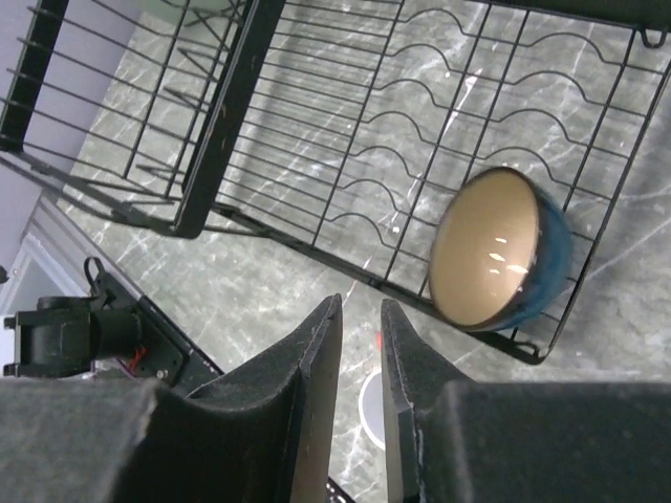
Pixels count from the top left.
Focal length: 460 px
1. Camera-wise, the spot at pixel column 569, row 30 or the spot at pixel column 184, row 51, which is closer?
the spot at pixel column 569, row 30
2. Tell which is farther away: the spot at pixel column 571, row 318 or the spot at pixel column 36, row 329.
the spot at pixel column 36, row 329
3. Estimate how far the spot at pixel column 72, row 344 lies from the spot at pixel column 184, row 51 in the physical scene. (Unit: mm)
378 mm
4. Distance from the spot at pixel column 36, row 329 to the spot at pixel column 571, row 318? (Unit: mm)
527 mm
